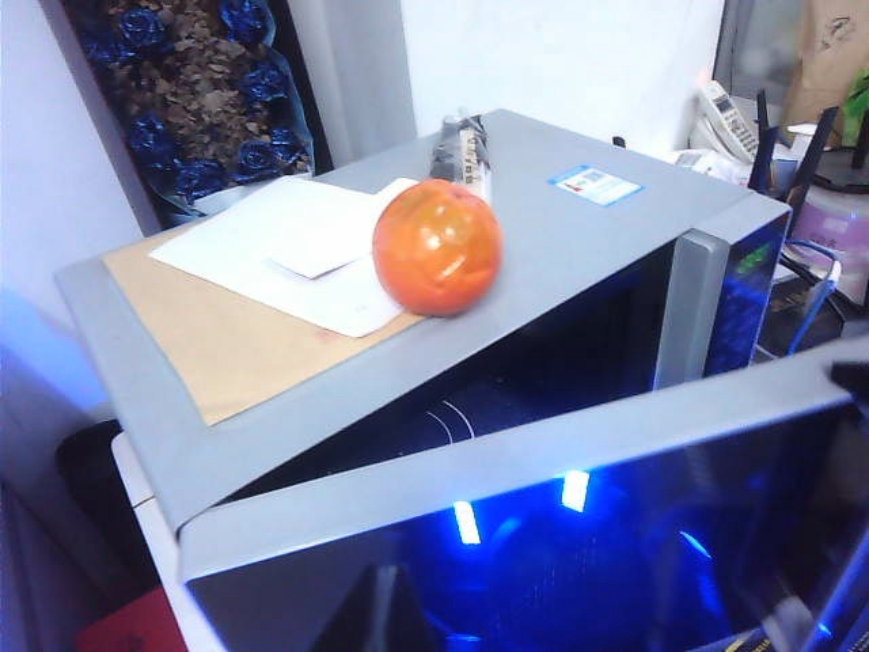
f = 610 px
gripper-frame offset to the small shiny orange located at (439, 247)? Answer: right: 0.3 cm, down: 4.4 cm and forward: 24.8 cm
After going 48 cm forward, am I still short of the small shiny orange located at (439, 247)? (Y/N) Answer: N
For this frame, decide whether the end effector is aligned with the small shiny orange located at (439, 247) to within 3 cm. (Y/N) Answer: N
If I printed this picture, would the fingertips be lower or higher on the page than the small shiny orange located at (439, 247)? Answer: lower
